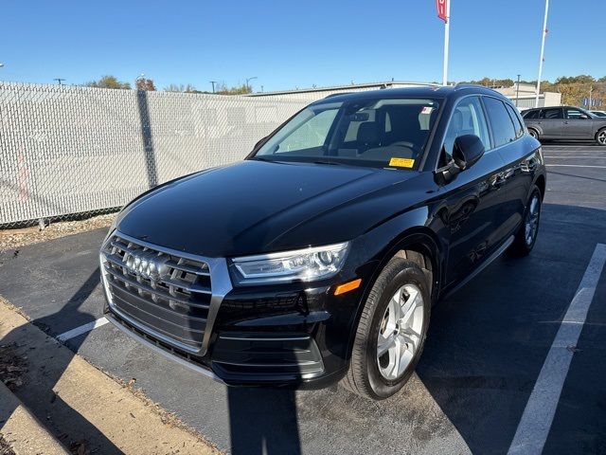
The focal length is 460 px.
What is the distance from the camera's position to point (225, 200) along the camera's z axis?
2.75 meters

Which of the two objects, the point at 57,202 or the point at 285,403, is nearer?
the point at 285,403

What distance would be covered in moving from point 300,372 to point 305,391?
75cm

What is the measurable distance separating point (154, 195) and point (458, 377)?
2321 millimetres

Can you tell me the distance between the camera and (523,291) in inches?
166

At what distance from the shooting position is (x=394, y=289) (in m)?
2.46

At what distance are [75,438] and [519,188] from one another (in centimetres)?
411

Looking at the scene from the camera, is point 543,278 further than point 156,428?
Yes

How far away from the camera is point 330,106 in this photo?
13.7 feet

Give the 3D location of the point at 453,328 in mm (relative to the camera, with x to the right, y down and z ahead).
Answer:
(1166, 784, 3553)

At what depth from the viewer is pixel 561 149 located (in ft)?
59.9

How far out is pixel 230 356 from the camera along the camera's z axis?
218 centimetres

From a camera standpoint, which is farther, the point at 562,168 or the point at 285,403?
the point at 562,168

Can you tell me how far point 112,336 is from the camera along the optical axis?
141 inches

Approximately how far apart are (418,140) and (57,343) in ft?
10.1

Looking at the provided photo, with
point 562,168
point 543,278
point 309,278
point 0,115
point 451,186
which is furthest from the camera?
point 562,168

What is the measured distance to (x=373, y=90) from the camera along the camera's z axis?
4.14 m

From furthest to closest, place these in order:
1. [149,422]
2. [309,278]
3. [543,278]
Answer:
[543,278] > [149,422] > [309,278]

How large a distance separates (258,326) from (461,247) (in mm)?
1770

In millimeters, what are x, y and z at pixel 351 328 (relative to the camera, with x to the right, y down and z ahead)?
(238, 493, 2236)

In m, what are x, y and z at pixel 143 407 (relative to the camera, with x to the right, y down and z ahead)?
(-0.94, 1.06, 2.70)

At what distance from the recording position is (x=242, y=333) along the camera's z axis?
2.15 m

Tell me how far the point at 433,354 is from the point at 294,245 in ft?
5.19
